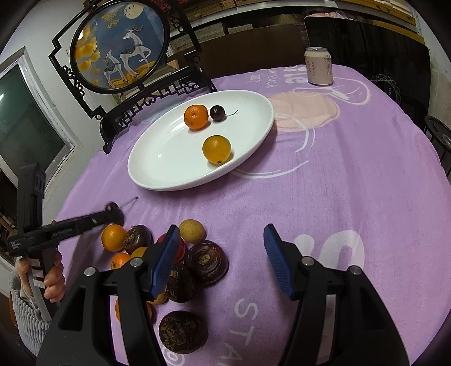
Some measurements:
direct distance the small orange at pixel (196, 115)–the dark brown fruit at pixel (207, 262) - 24 cm
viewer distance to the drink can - 26 cm
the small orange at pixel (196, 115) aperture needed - 4 cm
